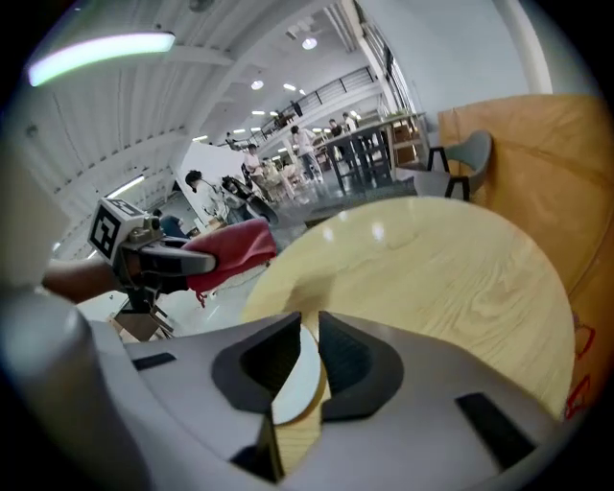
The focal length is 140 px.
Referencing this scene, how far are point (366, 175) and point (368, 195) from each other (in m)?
0.564

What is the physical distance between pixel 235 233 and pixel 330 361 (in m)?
0.191

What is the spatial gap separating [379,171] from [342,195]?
29.53 inches

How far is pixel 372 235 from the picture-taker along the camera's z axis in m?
0.315

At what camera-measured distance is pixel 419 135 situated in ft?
4.022

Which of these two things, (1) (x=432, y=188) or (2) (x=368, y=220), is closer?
(2) (x=368, y=220)

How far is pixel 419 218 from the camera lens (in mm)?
284

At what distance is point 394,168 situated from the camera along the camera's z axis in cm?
164.9

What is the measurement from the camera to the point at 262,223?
0.705 ft

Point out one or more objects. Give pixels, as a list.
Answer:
- plate (293,383)

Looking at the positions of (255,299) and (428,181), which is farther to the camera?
(428,181)

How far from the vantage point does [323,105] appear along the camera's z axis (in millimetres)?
3514

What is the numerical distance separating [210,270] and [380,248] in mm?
301

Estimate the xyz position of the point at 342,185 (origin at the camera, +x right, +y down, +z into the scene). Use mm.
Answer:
(621, -959, 2438)

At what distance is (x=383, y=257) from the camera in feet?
0.829

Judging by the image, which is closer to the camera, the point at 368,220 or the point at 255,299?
the point at 255,299

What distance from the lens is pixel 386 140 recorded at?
1709 millimetres

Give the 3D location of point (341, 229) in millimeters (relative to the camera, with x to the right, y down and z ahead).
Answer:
(91, -27, 392)
